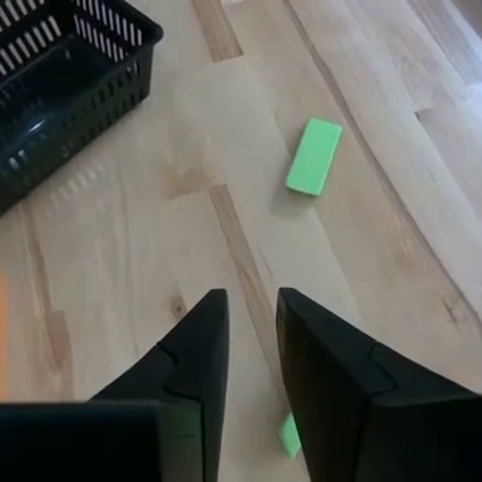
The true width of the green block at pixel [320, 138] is 2 cm.
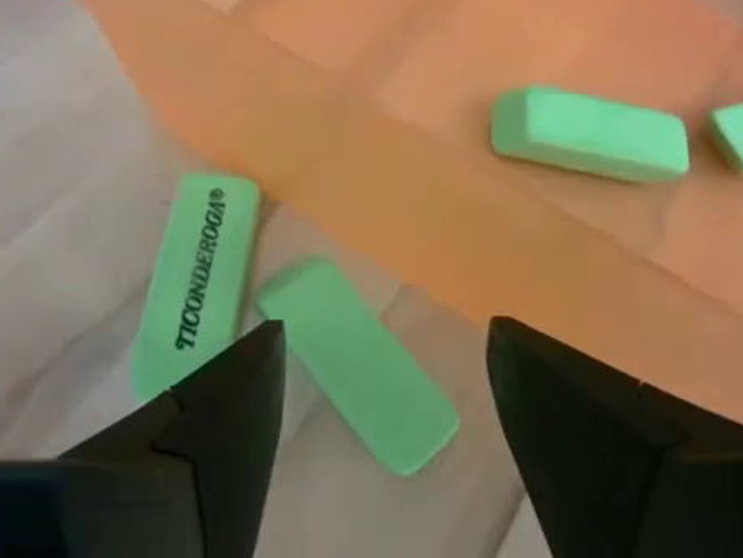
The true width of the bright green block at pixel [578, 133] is 2 cm.
